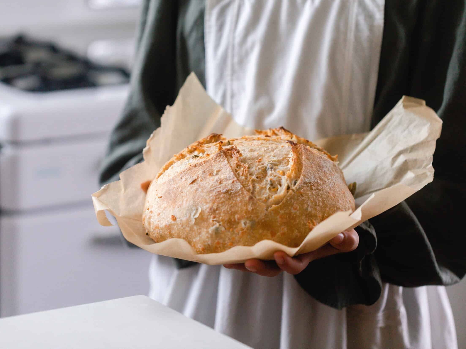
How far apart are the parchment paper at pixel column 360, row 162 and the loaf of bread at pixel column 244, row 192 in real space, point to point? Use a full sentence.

Going straight from the parchment paper at pixel column 360, row 162 to the loaf of bread at pixel column 244, row 192 covers 195 mm.

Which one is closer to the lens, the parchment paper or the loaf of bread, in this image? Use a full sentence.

Looking at the parchment paper and the loaf of bread, the camera sits closer to the loaf of bread.

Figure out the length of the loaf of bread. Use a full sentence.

The maximum extent of the loaf of bread is roughly 209 mm.

